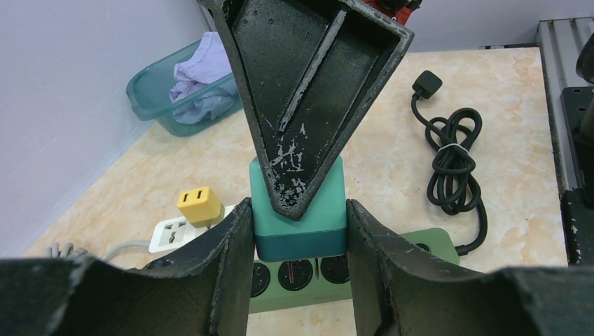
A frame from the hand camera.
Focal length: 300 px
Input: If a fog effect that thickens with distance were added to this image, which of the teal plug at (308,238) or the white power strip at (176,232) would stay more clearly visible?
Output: The teal plug
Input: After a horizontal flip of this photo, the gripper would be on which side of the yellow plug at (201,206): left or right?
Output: Left
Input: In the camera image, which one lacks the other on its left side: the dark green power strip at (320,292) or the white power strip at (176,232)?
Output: The white power strip
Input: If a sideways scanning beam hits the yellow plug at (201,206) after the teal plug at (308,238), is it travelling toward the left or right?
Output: Left
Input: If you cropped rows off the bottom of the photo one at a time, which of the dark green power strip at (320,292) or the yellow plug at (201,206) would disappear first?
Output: The dark green power strip
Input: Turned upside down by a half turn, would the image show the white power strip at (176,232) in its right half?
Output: Yes
